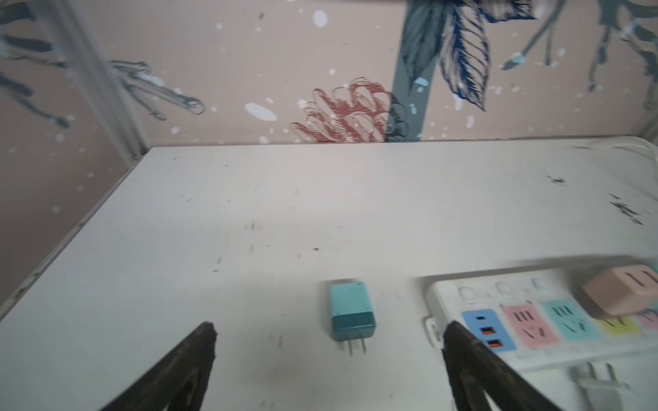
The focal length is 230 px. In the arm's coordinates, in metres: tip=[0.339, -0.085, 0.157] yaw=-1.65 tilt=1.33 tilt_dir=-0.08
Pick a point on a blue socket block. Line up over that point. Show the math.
Blue socket block: at (483, 323)
Spot straight below the gripper: below the image
Offset right in the image ~ 0.150 m
Offset up in the image ~ 0.054 m
Image right, in the arm's axes = (cos(yaw), sin(yaw)) = (cos(-1.65), sin(-1.65)) = (-0.079, -0.997)
Image up, in the arm's axes = (-sin(yaw), cos(yaw)) = (0.997, -0.079)
Move = offset right * image right + offset up * image up = 0.150 * (-0.079, -0.997) + 0.054 * (0.997, -0.079) = (0.042, -0.154) m
Goal = tip + move = (0.339, -0.085) + (0.042, -0.154) = (0.381, -0.239) m
Distance to move = sqrt(0.042**2 + (-0.154)**2) = 0.160 m
Lined up to begin with (within 0.02 m)? 0.160 >= 0.02, so no
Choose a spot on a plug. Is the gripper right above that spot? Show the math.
Plug: at (353, 317)
Spot straight below the gripper: below the image
Offset right in the image ~ 0.029 m
Offset up in the image ~ 0.061 m
Image right, in the arm's axes = (cos(yaw), sin(yaw)) = (cos(-1.65), sin(-1.65)) = (-0.079, -0.997)
Image up, in the arm's axes = (-sin(yaw), cos(yaw)) = (0.997, -0.079)
Move = offset right * image right + offset up * image up = 0.029 * (-0.079, -0.997) + 0.061 * (0.997, -0.079) = (0.059, -0.034) m
Goal = tip + move = (0.339, -0.085) + (0.059, -0.034) = (0.398, -0.119) m
Distance to move = sqrt(0.059**2 + (-0.034)**2) = 0.068 m
Lined up (within 0.02 m)? 0.068 >= 0.02, so no
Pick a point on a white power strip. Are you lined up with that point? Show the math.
White power strip: at (549, 336)
Spot straight below the gripper: below the image
Offset right in the image ~ 0.205 m
Offset up in the image ~ 0.044 m
Image right, in the arm's axes = (cos(yaw), sin(yaw)) = (cos(-1.65), sin(-1.65)) = (-0.079, -0.997)
Image up, in the arm's axes = (-sin(yaw), cos(yaw)) = (0.997, -0.079)
Move = offset right * image right + offset up * image up = 0.205 * (-0.079, -0.997) + 0.044 * (0.997, -0.079) = (0.028, -0.208) m
Goal = tip + move = (0.339, -0.085) + (0.028, -0.208) = (0.367, -0.293) m
Distance to move = sqrt(0.028**2 + (-0.208)**2) = 0.210 m
Lined up (within 0.02 m)? 0.210 >= 0.02, so no
